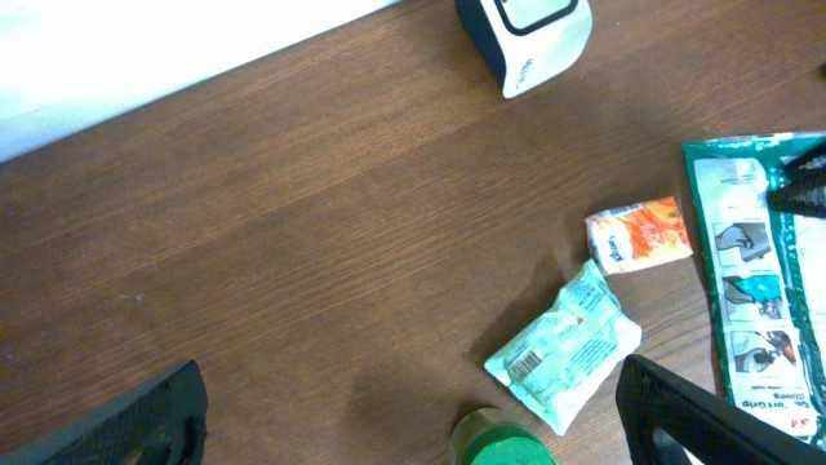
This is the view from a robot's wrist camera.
How long is the packet located at (551, 366) please? A rough figure will do. -> Physically, the packet located at (551, 366) is about 11 centimetres in length.
What gripper opening do I need for the packet located at (551, 366)? A rough figure will do. -> The span of the packet located at (551, 366) from edge to edge is 7 centimetres.
